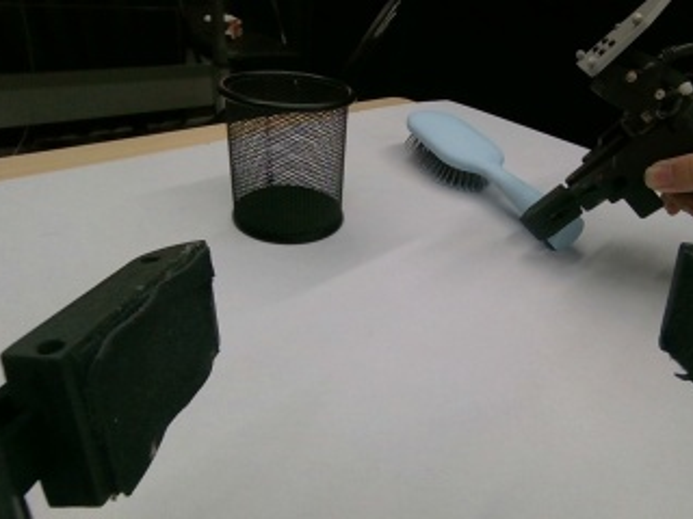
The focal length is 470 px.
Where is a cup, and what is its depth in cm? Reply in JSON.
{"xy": [286, 141], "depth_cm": 29.4}
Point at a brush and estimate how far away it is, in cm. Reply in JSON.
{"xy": [455, 152], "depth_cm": 43.6}
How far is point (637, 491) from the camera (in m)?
0.207
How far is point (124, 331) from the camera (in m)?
0.064
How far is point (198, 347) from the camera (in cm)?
8.3
